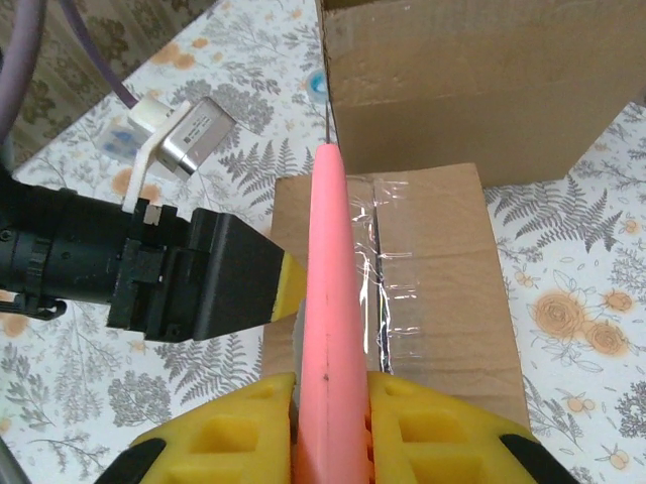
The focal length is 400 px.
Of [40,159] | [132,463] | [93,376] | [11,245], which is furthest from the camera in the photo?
[40,159]

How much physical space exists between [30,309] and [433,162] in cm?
32.7

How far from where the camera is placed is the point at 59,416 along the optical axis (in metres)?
0.390

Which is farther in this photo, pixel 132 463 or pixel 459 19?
pixel 459 19

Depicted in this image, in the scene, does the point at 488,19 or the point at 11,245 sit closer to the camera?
the point at 11,245

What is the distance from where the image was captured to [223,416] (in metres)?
0.071

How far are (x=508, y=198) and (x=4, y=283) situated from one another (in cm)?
42.3

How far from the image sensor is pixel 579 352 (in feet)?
1.153

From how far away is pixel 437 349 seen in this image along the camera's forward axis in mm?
213

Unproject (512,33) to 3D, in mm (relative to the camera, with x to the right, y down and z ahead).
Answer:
(116, -129, 242)

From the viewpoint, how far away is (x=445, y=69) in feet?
0.880

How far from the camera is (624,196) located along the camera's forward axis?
1.323 ft

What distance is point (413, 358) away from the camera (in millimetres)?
213

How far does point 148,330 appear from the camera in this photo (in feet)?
0.569

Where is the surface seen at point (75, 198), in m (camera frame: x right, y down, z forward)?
(-0.129, -0.023, 0.202)

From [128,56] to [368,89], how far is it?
517 millimetres

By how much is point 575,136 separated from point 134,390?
0.473 meters

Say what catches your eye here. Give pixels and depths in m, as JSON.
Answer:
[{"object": "pink cutter", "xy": [333, 292], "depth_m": 0.084}]
